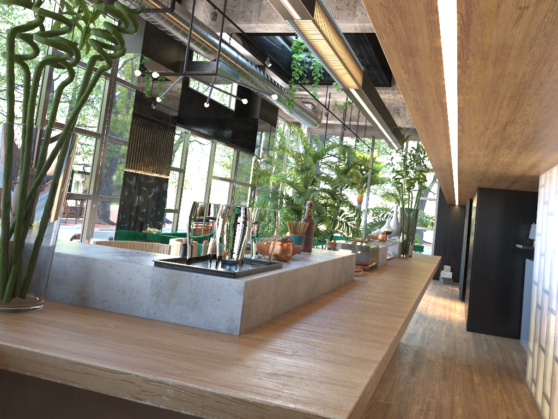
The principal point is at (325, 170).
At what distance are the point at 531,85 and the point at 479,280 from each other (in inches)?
210

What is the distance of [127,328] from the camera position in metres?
1.31

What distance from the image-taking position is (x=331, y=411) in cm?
90

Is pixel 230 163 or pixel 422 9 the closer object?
pixel 422 9

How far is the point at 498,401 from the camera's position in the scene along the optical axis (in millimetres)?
4093

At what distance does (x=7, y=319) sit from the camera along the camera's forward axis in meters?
1.27

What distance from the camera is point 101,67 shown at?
140 centimetres

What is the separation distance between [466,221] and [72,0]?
9.09 meters

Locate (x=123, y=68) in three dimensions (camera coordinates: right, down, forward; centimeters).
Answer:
(-271, -137, 651)

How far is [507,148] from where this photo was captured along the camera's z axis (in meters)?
3.52

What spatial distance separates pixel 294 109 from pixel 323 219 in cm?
245

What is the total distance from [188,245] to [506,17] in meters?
1.17

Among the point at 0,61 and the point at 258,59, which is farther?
the point at 258,59

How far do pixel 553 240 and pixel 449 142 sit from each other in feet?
4.13

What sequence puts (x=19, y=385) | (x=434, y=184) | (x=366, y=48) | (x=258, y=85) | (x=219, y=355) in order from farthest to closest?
(x=434, y=184)
(x=258, y=85)
(x=366, y=48)
(x=19, y=385)
(x=219, y=355)

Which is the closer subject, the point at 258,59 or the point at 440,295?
the point at 258,59

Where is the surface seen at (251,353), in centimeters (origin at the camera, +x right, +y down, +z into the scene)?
(-18, 45, 120)

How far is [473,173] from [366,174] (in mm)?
8583

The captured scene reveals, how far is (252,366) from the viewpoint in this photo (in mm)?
1106

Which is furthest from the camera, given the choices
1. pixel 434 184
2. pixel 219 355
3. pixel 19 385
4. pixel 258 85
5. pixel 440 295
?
pixel 434 184

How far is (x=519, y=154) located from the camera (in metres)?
3.72

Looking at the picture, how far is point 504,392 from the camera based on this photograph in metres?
4.33

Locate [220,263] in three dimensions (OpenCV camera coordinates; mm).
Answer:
(-315, 280, 1456)
